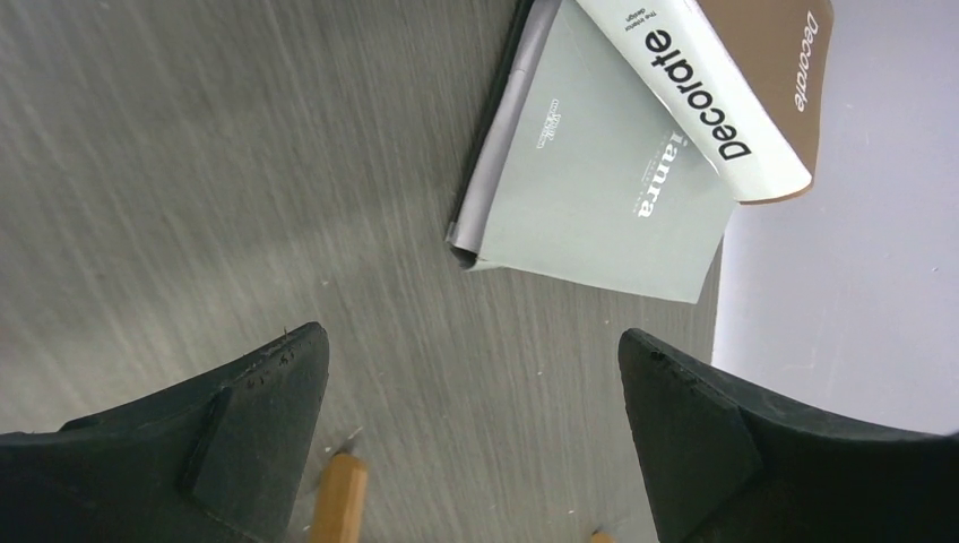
How should I move, left or right, to get my gripper in line with the grey book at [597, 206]? right
How much reach is still needed along the approach axis to get level with the grey book, in millimeters? Roughly is fine. 136
